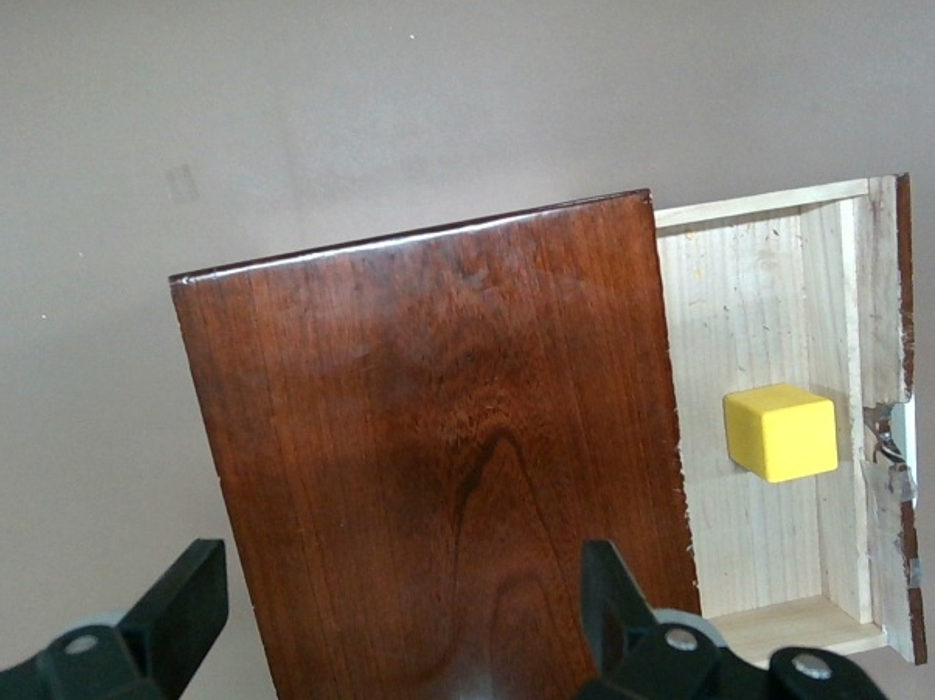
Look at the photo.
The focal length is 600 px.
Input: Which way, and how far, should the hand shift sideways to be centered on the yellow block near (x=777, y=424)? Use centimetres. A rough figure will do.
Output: Centering the tool tip on the yellow block near (x=777, y=424) calls for a sideways translation of 23 cm right.
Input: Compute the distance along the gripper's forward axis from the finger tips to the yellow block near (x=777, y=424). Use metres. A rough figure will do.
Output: Along where the gripper points, the separation between its tips and the yellow block near (x=777, y=424) is 0.22 m.
